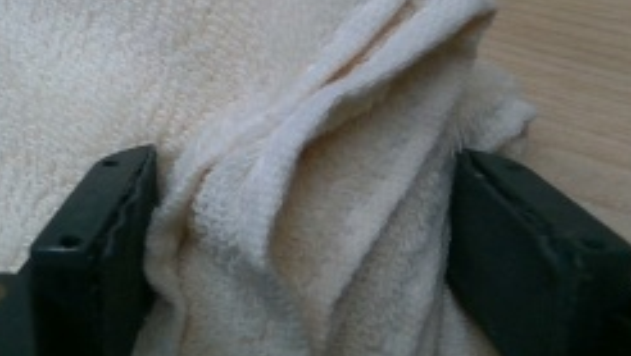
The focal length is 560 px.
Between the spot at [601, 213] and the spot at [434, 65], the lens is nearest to the spot at [434, 65].
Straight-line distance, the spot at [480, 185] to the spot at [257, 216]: 3.3 centimetres.
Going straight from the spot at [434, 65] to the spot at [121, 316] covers 5.6 centimetres.
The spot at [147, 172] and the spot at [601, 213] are 8.2 centimetres apart.
